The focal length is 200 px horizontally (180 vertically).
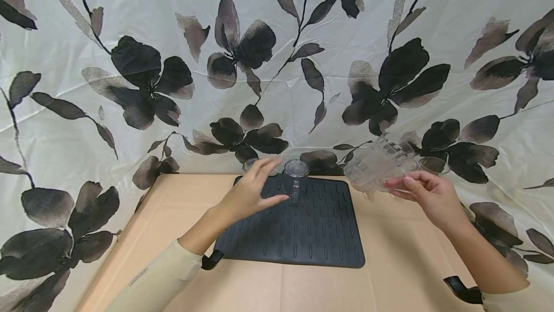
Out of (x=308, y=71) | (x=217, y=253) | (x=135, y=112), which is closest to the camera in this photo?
(x=217, y=253)

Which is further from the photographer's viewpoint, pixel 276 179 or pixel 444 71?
pixel 276 179

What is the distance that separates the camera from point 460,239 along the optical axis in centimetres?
33.9

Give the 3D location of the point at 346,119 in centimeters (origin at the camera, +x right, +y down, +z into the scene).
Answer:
(18.7, -11.2, 54.9)

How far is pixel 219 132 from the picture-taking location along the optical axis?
585 millimetres

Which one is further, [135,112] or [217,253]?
[135,112]

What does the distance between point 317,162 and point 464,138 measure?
0.42 m

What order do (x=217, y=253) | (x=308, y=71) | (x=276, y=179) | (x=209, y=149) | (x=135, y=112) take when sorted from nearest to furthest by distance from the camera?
(x=217, y=253) → (x=308, y=71) → (x=135, y=112) → (x=209, y=149) → (x=276, y=179)

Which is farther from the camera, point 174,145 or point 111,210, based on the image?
point 174,145

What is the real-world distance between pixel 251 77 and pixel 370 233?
22.04 inches

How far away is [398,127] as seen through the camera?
574 mm

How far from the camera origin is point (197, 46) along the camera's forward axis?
17.67 inches

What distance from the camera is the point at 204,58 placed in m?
0.46

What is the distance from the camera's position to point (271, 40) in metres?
0.39

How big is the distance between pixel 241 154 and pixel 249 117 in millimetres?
180

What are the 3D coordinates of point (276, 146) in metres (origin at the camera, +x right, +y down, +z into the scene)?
(-0.004, -0.033, 0.656)

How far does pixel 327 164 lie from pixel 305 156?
93 mm

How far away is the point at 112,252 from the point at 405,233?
82.3cm

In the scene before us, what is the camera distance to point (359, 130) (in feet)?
1.93

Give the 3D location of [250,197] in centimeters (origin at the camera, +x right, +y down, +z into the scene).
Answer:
(-5.1, 8.5, 37.7)

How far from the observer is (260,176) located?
38.4cm

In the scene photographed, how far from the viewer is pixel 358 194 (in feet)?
2.25

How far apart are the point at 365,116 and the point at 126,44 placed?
0.58m
